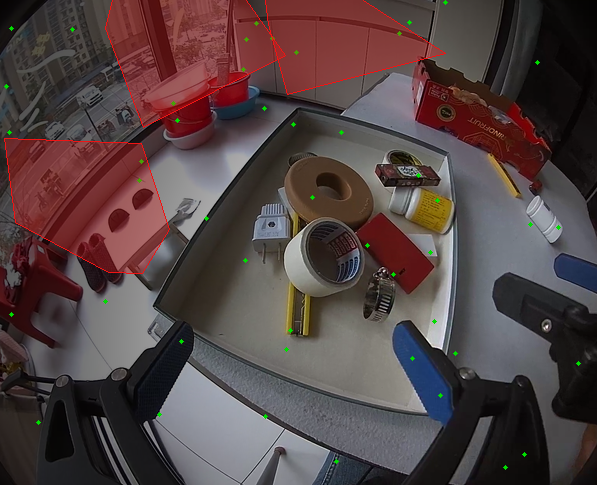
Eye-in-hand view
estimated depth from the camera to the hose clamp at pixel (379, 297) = 14.7 centimetres
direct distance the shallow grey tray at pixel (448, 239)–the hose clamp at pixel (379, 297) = 10.4 centimetres
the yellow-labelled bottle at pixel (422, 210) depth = 19.3 centimetres
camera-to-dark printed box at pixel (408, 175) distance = 19.4 centimetres
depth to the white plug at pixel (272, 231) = 18.8 centimetres
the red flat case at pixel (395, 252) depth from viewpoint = 17.9 centimetres
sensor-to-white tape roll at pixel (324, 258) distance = 19.1 centimetres
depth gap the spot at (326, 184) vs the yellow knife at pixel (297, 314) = 5.4 centimetres
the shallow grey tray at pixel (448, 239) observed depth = 18.9 centimetres
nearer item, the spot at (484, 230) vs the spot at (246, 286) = the spot at (246, 286)
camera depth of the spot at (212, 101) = 118.0 centimetres
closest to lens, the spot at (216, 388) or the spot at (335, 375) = the spot at (335, 375)
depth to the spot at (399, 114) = 35.2 centimetres
